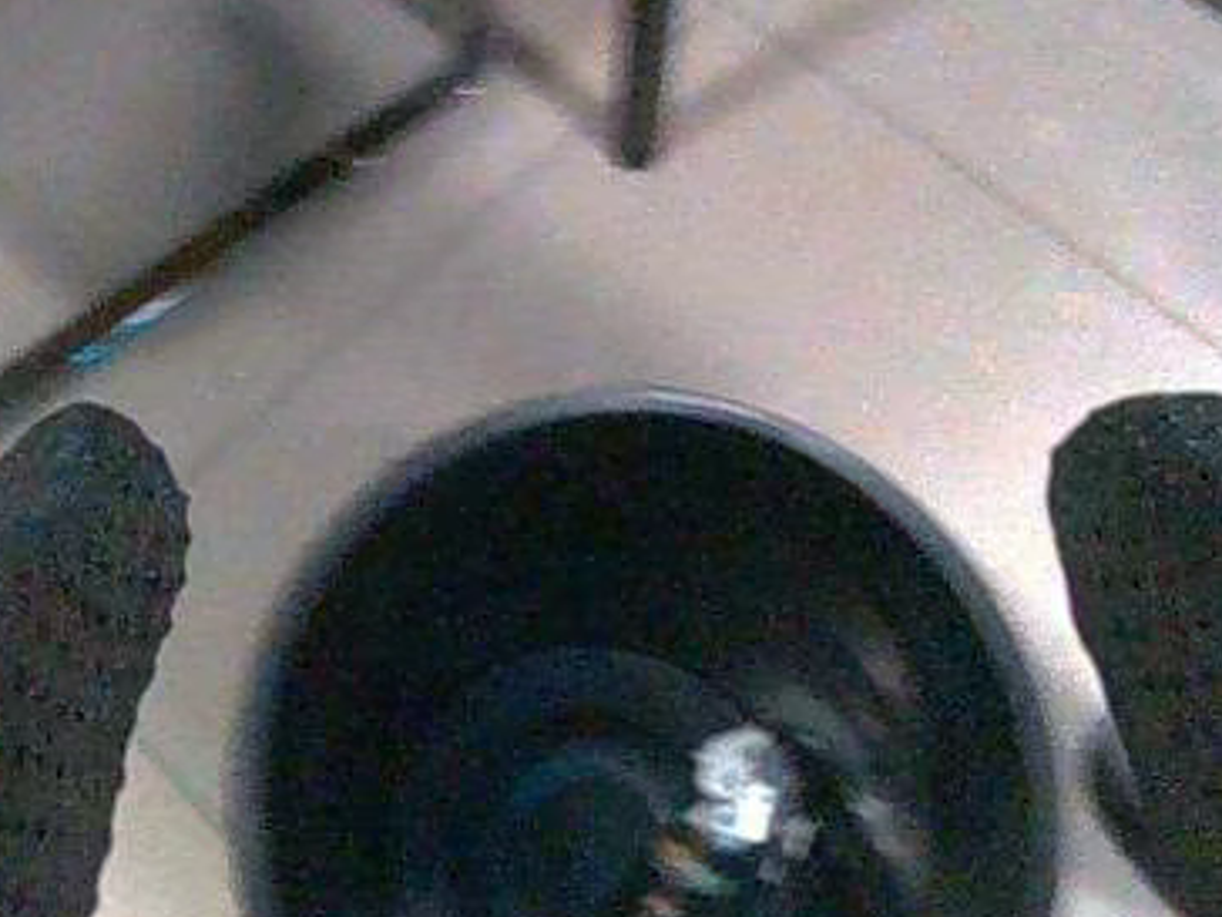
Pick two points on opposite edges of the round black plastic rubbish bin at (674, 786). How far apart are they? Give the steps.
Real span: about 25.6 cm
Endpoints: (240, 786), (1049, 786)
Span in pixels = 1049 - 240 = 809 px
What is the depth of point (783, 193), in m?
0.848
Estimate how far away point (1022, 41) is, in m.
0.894
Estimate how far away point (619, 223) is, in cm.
83.9
